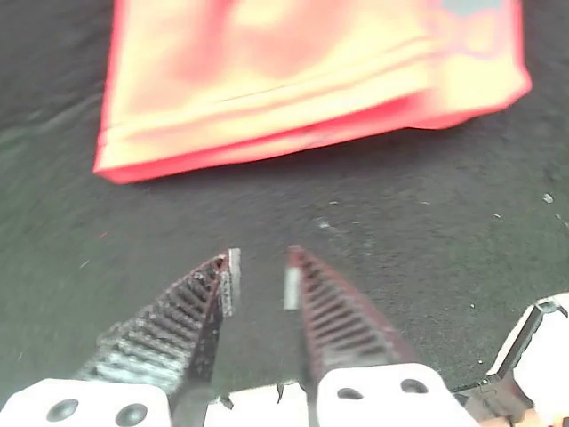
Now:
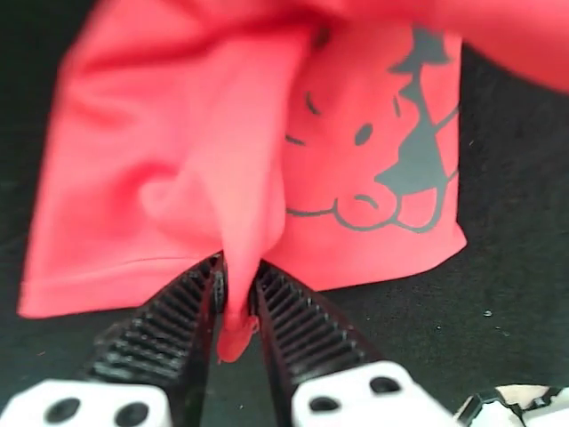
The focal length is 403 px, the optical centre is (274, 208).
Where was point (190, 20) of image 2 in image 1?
out of view
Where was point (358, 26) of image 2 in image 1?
out of view
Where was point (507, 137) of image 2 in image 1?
out of view
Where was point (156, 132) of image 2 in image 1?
out of view
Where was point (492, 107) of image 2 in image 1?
out of view
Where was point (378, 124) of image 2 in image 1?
out of view
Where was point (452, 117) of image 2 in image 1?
out of view
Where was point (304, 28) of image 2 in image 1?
out of view
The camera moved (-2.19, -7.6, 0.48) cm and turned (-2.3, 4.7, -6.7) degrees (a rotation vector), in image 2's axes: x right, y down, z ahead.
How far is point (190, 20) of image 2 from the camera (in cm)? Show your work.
In image 1: out of view, so can't triangulate
Depth by eye ~ 14.4 cm
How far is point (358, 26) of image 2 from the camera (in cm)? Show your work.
In image 1: out of view, so can't triangulate
Depth by eye ~ 15.3 cm
